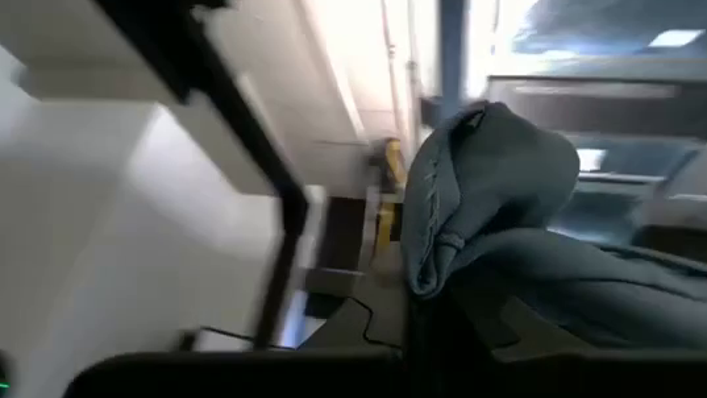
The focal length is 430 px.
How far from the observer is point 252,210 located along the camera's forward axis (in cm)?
388.8

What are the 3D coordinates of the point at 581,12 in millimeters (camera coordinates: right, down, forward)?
(900, -736, 1609)

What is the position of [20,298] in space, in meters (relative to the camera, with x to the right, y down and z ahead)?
(-1.864, 0.556, 2.484)

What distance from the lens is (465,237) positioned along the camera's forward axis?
0.313 ft

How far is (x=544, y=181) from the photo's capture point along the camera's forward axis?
0.103 metres

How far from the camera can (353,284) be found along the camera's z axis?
379.8 centimetres

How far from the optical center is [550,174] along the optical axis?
0.340 feet

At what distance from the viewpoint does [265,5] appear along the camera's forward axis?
2.344 metres

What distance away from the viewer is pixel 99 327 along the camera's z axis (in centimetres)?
266.2

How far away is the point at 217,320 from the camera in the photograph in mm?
3432

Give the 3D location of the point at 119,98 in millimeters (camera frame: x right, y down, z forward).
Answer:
(-1653, -714, 3070)

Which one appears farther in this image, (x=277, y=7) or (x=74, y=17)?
(x=74, y=17)

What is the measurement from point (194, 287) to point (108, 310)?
69.4 centimetres

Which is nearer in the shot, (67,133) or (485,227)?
(485,227)

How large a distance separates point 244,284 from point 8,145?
1914 mm

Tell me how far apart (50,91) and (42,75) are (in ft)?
0.572

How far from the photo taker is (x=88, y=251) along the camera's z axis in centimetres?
258.8

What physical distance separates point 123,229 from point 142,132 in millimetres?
680

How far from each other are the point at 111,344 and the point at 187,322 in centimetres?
59.9

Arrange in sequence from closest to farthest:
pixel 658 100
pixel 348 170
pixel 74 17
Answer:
pixel 658 100 → pixel 74 17 → pixel 348 170

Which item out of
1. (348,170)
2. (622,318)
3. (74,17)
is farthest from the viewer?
(348,170)

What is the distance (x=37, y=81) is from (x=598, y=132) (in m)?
3.791

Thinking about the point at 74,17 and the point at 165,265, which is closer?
the point at 74,17
